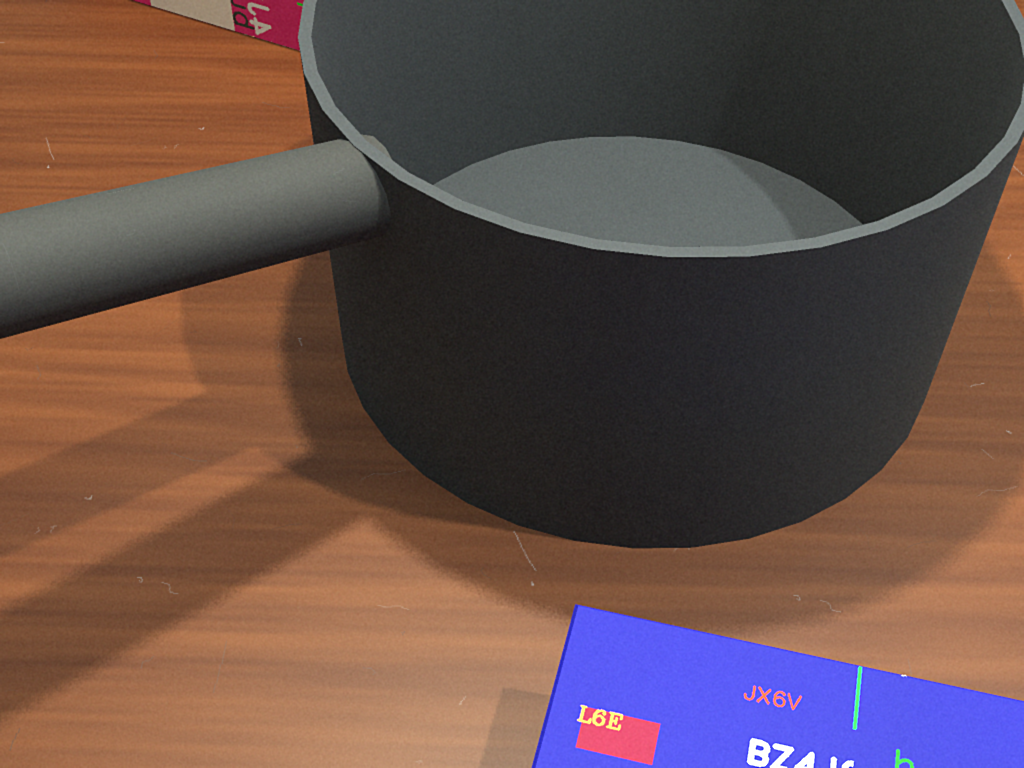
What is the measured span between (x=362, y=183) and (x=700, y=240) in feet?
0.50

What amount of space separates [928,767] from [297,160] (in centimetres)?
16.9

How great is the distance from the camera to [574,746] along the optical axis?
0.840 feet

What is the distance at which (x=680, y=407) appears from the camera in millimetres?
296

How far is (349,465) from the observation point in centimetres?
35.1

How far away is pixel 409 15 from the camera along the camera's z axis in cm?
37.8

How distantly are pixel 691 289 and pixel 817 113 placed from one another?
163 millimetres

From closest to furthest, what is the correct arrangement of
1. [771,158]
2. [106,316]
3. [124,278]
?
[124,278], [106,316], [771,158]

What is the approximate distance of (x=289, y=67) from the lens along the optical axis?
47.5cm

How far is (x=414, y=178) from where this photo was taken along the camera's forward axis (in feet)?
0.92

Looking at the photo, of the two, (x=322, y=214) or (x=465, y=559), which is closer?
(x=322, y=214)

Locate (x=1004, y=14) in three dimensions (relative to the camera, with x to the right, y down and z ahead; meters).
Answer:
(0.117, -0.088, 0.328)

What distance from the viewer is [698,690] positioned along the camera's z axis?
26.5 cm

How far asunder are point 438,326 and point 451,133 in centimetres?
13.1

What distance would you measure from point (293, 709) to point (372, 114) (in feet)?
0.54

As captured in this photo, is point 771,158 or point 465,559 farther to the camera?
point 771,158

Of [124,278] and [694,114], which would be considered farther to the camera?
[694,114]

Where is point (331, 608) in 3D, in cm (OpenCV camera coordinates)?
(-4.2, 5.2, 32.1)

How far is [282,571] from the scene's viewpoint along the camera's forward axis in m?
0.33

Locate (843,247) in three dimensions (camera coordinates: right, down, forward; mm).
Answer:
(65, -27, 269)

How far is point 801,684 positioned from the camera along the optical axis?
266mm

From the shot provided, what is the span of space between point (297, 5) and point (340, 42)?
12.8 cm

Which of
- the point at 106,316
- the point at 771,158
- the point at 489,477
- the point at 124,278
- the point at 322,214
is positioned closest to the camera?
the point at 124,278
